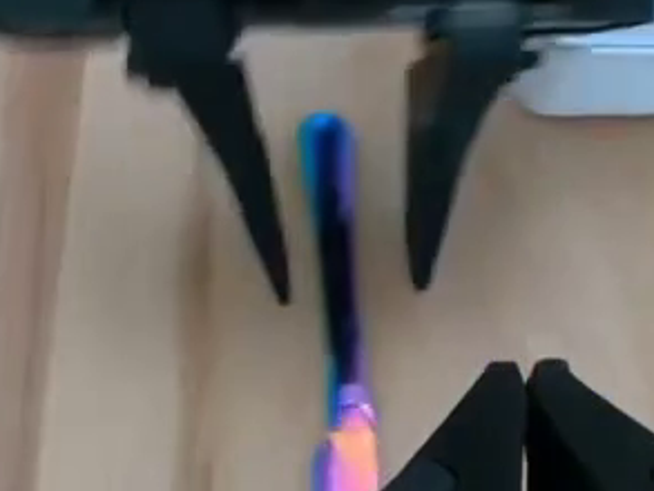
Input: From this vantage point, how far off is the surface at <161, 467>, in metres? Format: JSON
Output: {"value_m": 0.219}
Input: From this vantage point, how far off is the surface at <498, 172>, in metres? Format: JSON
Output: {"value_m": 0.276}
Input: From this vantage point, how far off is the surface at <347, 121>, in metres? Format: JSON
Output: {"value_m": 0.288}
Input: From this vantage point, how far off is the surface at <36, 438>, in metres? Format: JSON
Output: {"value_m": 0.224}
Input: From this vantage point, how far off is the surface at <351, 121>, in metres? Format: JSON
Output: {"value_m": 0.289}
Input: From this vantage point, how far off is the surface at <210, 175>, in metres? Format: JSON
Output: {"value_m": 0.274}
